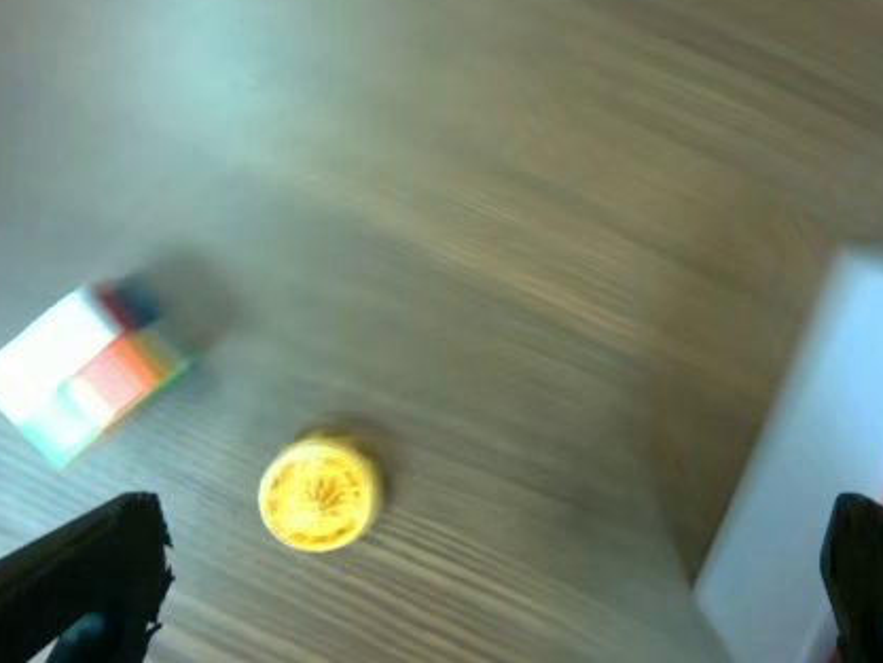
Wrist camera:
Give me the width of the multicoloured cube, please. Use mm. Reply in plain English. Measured across, the multicoloured cube comes to 50 mm.
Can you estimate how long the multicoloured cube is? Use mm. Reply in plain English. At full length, the multicoloured cube measures close to 74 mm.
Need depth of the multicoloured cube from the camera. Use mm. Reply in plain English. The multicoloured cube is at a depth of 273 mm.
